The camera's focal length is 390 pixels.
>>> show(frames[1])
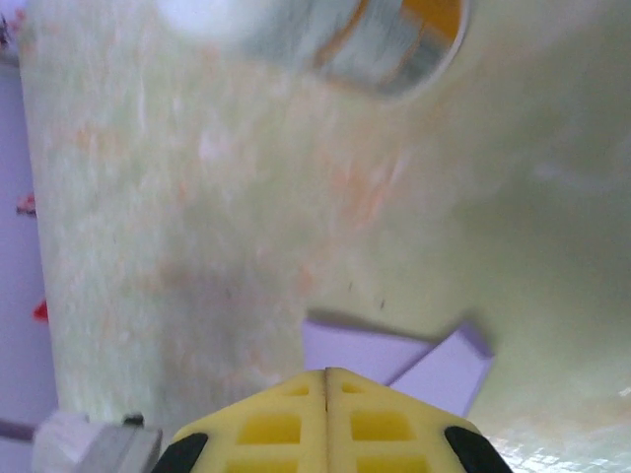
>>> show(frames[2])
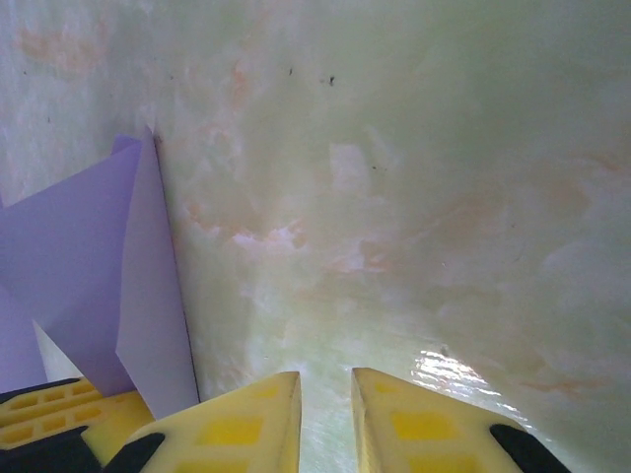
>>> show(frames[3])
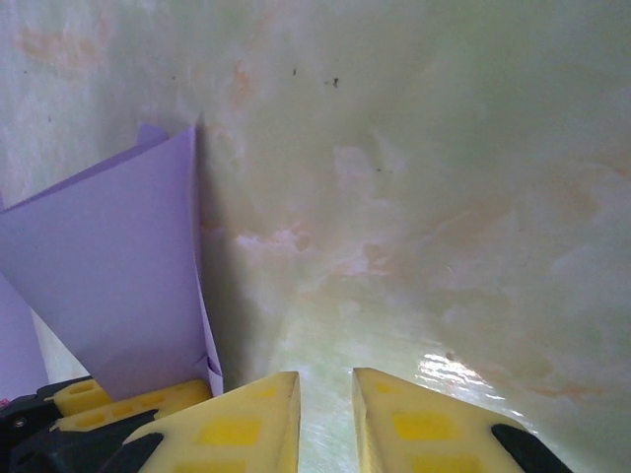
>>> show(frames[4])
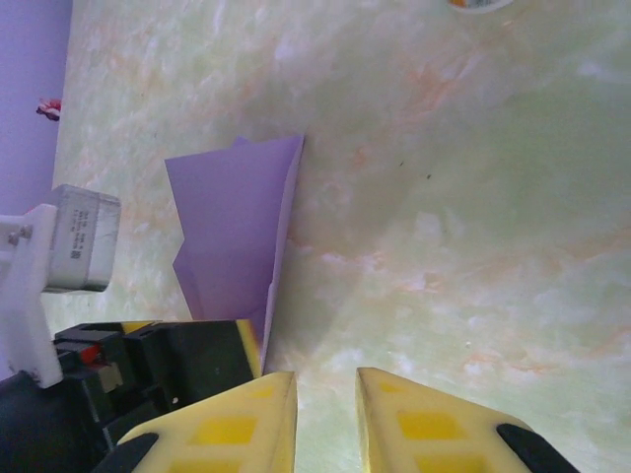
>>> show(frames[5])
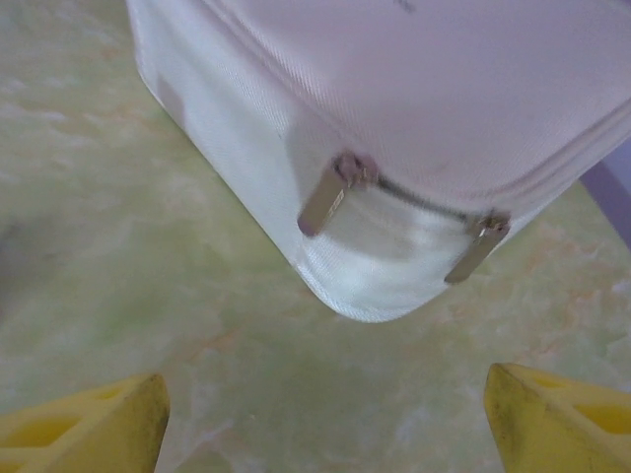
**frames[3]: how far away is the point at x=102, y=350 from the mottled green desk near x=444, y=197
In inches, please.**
6.2 in

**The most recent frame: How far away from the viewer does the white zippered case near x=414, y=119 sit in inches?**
5.3 in

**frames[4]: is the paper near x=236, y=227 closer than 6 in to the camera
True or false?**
False

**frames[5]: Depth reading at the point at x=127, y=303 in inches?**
6.8 in

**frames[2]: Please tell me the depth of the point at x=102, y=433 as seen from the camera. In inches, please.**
6.1 in

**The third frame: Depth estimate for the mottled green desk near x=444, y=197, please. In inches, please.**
3.6 in

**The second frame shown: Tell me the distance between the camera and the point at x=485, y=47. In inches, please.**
3.1 in

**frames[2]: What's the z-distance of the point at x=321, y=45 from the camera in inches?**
4.2 in

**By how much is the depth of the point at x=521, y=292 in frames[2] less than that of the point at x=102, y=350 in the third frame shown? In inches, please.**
3.2 in

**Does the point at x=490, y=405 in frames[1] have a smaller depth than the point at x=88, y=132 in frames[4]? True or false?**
True

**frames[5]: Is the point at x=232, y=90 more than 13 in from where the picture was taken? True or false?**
False

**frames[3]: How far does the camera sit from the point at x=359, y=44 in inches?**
3.9 in

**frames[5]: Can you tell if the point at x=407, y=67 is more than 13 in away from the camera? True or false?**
False

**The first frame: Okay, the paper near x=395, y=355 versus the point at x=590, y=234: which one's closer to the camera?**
The point at x=590, y=234

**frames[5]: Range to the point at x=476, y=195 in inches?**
4.8 in

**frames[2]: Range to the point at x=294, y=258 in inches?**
5.2 in

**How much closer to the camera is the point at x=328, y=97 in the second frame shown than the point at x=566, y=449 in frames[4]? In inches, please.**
1.2 in

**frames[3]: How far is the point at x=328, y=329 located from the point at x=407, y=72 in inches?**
3.2 in

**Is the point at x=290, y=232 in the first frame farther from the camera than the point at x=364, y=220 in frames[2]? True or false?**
True

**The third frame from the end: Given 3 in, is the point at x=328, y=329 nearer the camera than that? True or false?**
False

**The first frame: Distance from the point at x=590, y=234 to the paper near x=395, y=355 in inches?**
3.1 in

